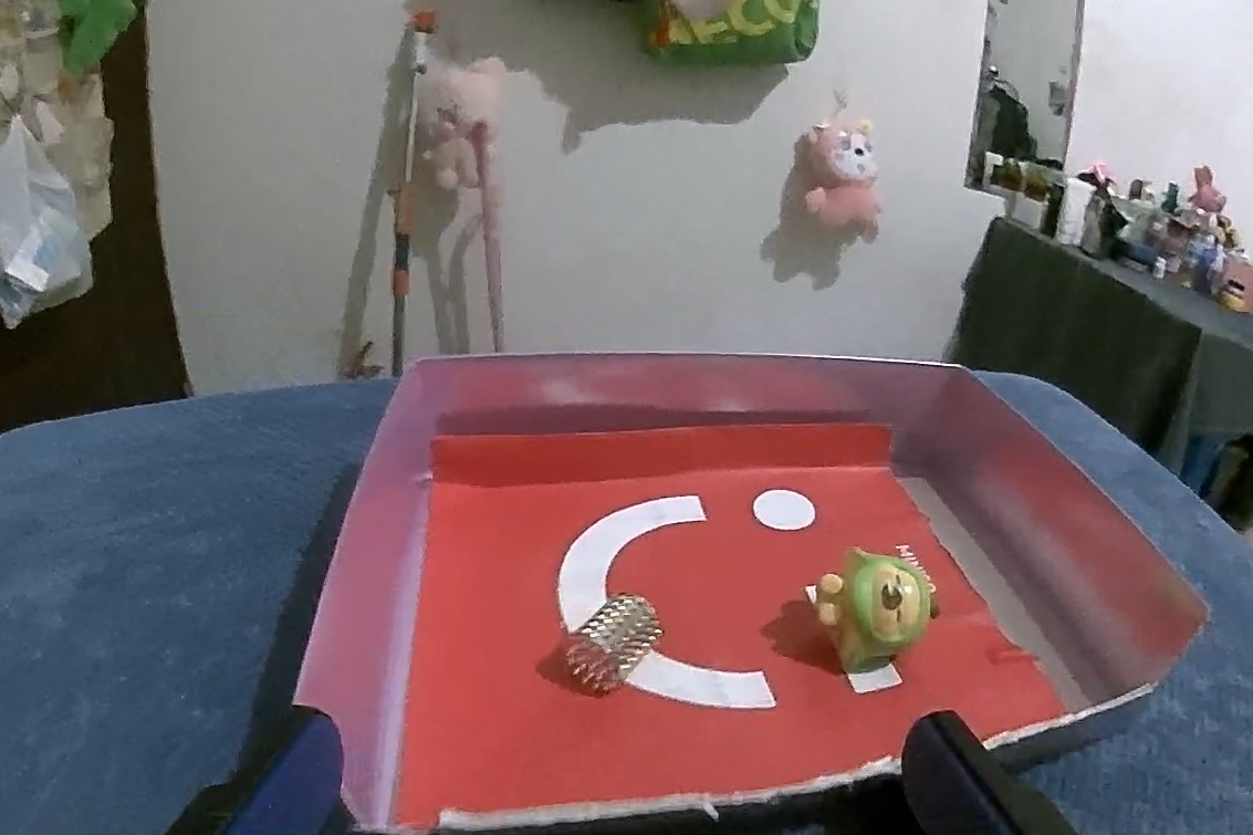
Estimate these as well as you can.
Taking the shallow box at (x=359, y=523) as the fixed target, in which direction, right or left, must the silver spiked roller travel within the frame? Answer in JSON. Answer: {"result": "left"}
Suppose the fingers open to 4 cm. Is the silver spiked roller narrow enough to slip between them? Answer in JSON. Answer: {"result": true}
